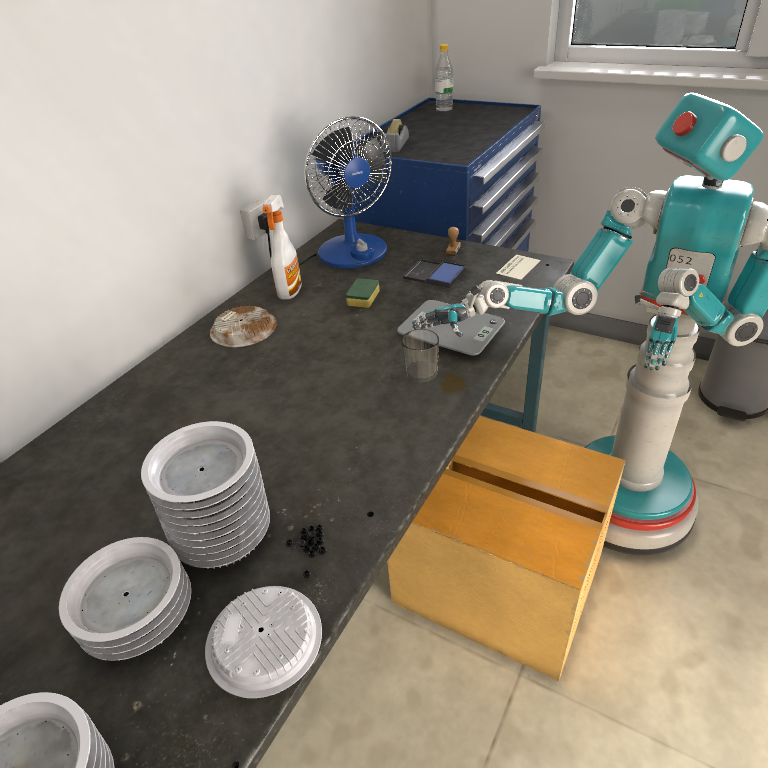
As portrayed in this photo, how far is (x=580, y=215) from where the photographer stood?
2.44m

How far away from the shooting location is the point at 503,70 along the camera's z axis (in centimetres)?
226.8

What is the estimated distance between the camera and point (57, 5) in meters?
1.10

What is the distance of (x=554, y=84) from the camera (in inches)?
86.94

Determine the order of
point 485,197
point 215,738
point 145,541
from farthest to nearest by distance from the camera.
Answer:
1. point 485,197
2. point 145,541
3. point 215,738

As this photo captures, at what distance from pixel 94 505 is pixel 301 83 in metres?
1.30

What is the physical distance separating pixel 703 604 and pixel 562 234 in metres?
1.51

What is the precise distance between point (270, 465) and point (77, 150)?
29.35 inches

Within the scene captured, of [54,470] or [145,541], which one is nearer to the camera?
[145,541]

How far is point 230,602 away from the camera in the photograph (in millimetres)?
928

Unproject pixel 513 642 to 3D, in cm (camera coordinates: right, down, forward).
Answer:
(33.2, 66.2, 153.9)

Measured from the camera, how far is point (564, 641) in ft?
4.67

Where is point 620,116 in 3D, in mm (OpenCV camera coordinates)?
(851, -962, 2161)

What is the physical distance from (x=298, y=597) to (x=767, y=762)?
123.2cm

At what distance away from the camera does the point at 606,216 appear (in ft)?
4.40

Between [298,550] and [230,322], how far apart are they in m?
0.72

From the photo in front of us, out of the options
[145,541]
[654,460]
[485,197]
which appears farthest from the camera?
[485,197]

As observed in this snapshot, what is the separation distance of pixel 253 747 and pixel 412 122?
2.00m

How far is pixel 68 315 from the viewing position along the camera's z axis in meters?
1.29

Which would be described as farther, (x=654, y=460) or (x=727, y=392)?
(x=727, y=392)

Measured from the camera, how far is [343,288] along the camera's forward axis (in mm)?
1665

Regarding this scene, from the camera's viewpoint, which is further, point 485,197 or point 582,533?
point 485,197

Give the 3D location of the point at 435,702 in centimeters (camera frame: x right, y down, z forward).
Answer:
(13.0, 80.7, 152.1)
